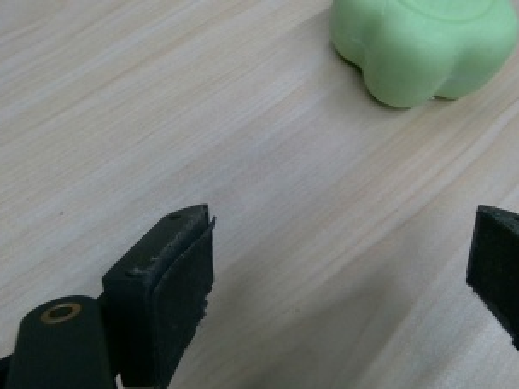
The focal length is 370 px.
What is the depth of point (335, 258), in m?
0.13
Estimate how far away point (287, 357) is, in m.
0.12
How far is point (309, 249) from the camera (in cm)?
12.6
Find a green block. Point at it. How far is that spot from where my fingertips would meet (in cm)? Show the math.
Where the fingertips would meet: at (340, 229), depth: about 11.4 cm
Green block: at (424, 46), depth: about 11.6 cm
Forward = object depth - fingertip depth = 11.6 - 11.4 = 0.2 cm
Right of the fingertips: about 2.7 cm
Down from the fingertips: about -5.7 cm
Straight-line distance = sqrt(forward^2 + right^2 + down^2) = sqrt(0.2^2 + 2.7^2 + (-5.7)^2) = 6.3 cm
